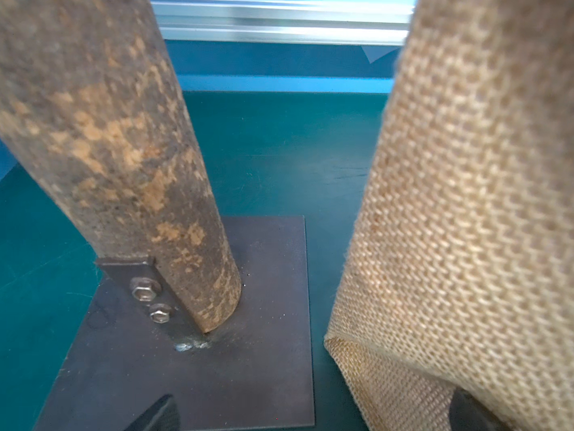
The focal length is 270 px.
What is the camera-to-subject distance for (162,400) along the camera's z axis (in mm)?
86

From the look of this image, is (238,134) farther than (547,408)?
Yes

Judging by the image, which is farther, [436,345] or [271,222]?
[271,222]

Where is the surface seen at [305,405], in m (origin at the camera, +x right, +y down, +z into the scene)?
(0.010, 0.096, 0.139)

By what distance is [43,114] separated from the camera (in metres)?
0.075

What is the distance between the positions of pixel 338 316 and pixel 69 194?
4.30 inches

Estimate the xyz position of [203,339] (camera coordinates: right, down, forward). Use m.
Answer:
(-0.048, 0.068, 0.159)

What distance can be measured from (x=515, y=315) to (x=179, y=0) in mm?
361

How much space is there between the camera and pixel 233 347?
16.0 cm

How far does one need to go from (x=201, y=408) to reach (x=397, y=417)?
9.9 centimetres

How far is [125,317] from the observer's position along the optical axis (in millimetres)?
177

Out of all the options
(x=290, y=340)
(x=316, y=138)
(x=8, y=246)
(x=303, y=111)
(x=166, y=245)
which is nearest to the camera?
(x=166, y=245)

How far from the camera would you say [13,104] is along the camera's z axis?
7.3 centimetres

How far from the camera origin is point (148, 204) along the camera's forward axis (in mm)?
100

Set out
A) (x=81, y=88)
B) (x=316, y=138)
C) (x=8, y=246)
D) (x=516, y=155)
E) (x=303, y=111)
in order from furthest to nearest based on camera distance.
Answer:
1. (x=303, y=111)
2. (x=316, y=138)
3. (x=8, y=246)
4. (x=81, y=88)
5. (x=516, y=155)

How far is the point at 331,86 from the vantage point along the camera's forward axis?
369mm

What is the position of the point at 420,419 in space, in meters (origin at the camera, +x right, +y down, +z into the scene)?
(0.055, 0.079, 0.102)

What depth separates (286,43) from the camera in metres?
0.332

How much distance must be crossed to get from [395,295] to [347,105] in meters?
0.310

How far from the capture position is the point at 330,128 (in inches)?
12.44

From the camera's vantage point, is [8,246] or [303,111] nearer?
[8,246]

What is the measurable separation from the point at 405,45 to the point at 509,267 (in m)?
0.049

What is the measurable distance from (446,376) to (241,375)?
110 millimetres
